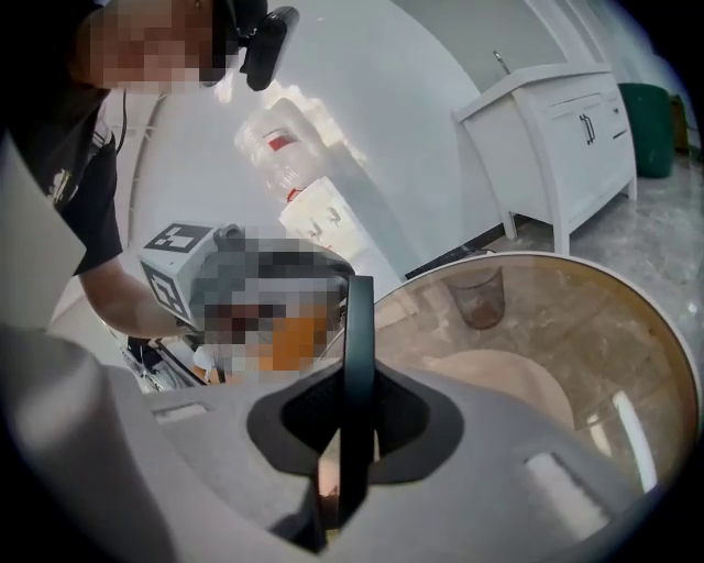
measured depth of the spot at pixel (358, 219): 69.4 centimetres
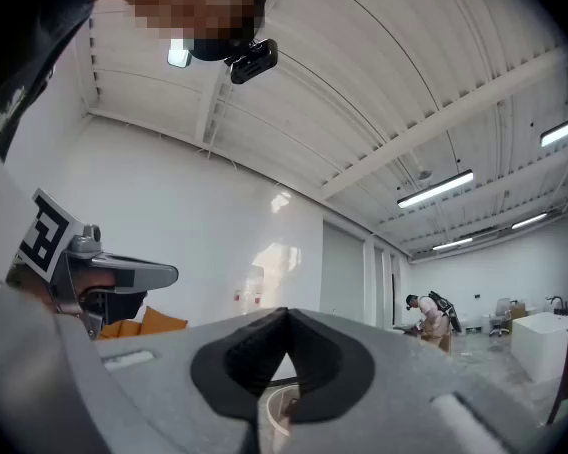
measured depth of the spot at pixel (194, 293): 128.3 centimetres
